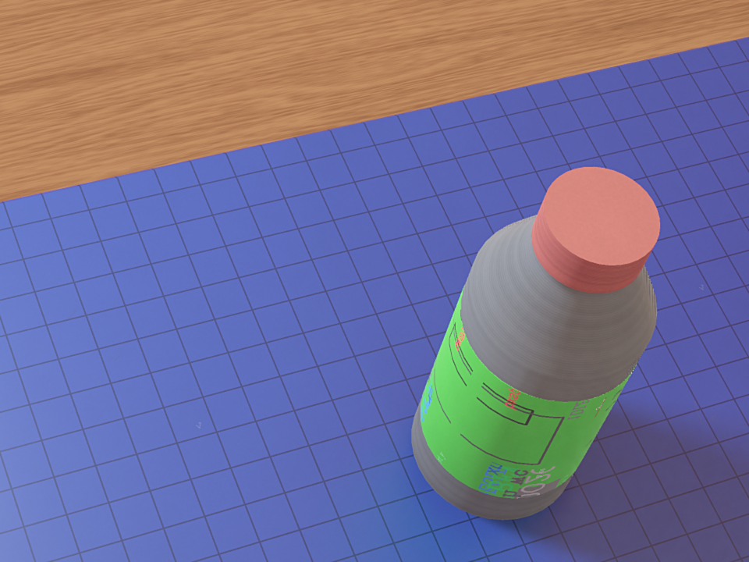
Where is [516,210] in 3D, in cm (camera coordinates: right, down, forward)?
(4.8, -2.4, 59.4)

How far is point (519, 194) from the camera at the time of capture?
597mm

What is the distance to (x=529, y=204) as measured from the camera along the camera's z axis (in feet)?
1.955

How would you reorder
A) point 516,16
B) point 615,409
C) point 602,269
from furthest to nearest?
point 516,16 > point 615,409 > point 602,269

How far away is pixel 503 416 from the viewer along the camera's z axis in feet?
1.577

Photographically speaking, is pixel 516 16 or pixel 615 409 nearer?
pixel 615 409

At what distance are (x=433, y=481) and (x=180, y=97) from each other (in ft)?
3.784

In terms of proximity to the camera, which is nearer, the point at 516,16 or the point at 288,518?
the point at 288,518

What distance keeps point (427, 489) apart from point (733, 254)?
0.474ft

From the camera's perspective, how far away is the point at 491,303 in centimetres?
46.1

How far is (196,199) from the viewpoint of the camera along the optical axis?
574 millimetres

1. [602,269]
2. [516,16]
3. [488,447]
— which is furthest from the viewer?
[516,16]

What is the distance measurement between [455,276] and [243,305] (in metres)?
0.071

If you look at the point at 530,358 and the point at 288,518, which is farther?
the point at 288,518

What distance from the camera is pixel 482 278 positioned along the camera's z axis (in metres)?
0.466

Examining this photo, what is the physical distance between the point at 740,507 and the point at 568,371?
11.8 centimetres

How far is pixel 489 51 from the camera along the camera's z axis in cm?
173.6

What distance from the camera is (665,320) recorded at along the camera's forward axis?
1.900ft

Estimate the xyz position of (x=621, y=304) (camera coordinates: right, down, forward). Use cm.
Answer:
(6.3, 0.6, 45.2)

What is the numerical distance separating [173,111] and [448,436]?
1160 mm

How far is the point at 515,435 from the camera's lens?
486 millimetres

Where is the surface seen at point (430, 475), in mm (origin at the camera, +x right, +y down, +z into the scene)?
(17, 58, 529)

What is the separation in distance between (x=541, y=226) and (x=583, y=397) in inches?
2.12
